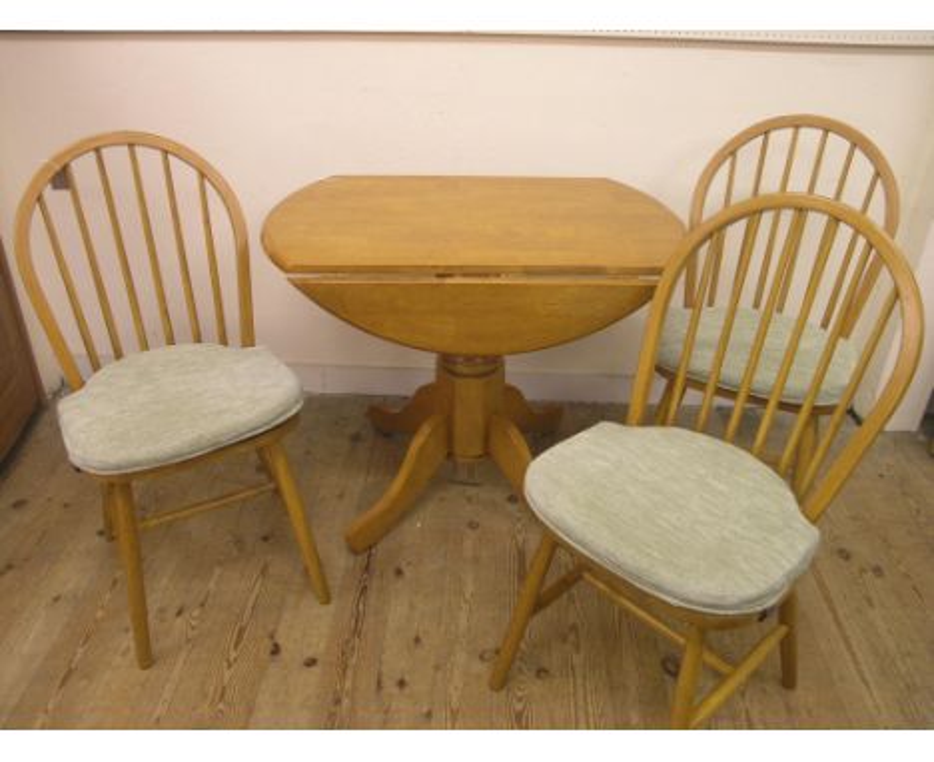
The longest measurement of the grey seat cushion at (675,515) is around 1.4 feet.
Measured from the camera, the grey seat cushion at (675,515) is 4.7 feet away.
